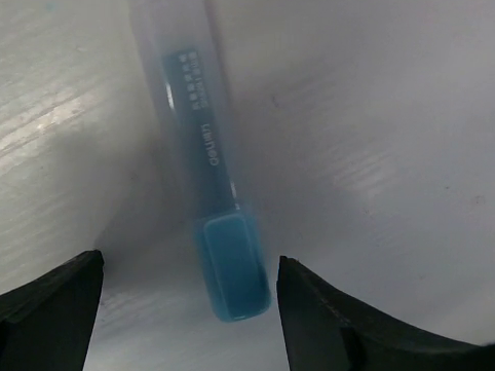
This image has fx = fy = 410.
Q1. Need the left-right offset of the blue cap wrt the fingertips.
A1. right by 0.6 inches

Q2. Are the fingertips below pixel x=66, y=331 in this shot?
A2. no

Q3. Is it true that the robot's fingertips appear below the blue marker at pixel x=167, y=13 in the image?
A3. yes

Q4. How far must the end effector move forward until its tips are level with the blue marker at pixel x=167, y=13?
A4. roughly 2.0 inches

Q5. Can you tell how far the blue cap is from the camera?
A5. roughly 5.5 inches

